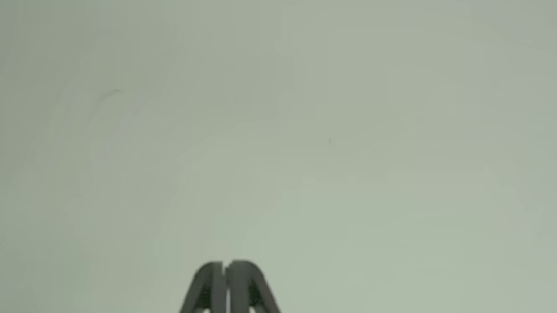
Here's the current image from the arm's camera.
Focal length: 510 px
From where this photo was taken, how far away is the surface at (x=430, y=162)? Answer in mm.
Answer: 614
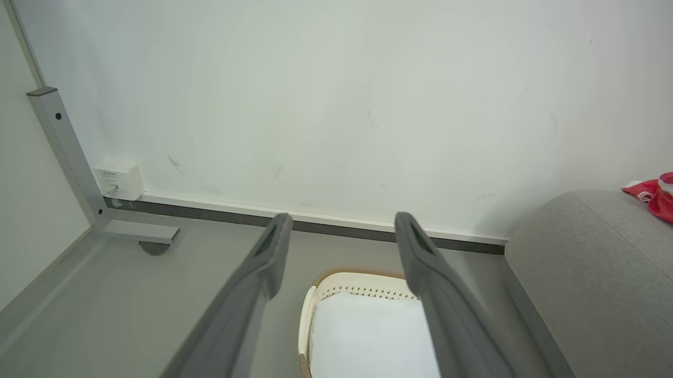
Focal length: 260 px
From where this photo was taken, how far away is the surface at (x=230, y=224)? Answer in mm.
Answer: 780
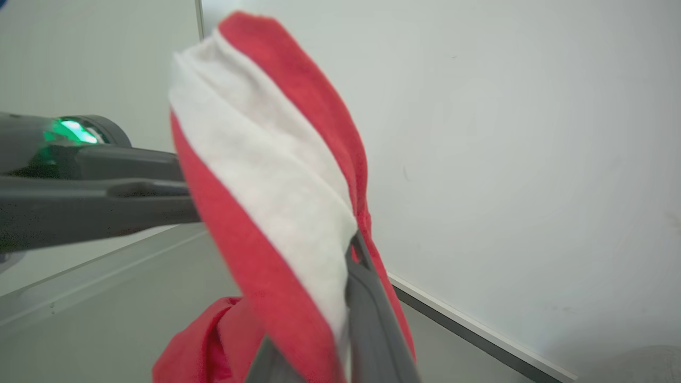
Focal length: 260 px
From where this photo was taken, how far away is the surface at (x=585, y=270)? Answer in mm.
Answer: 433
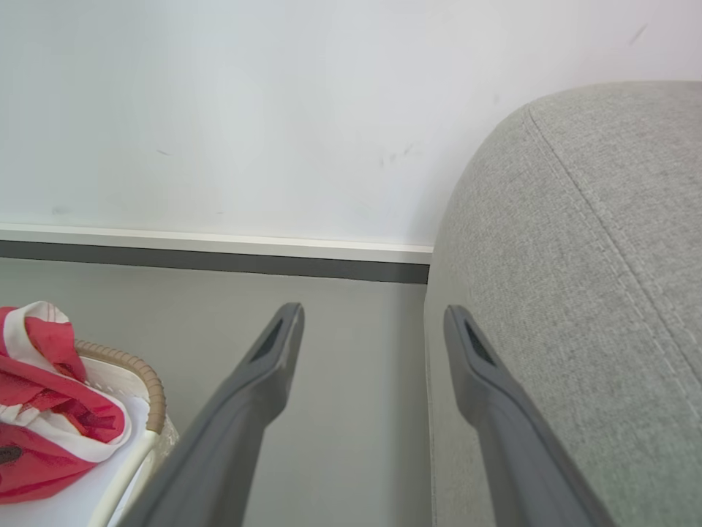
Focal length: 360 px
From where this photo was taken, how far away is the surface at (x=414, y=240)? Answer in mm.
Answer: 526
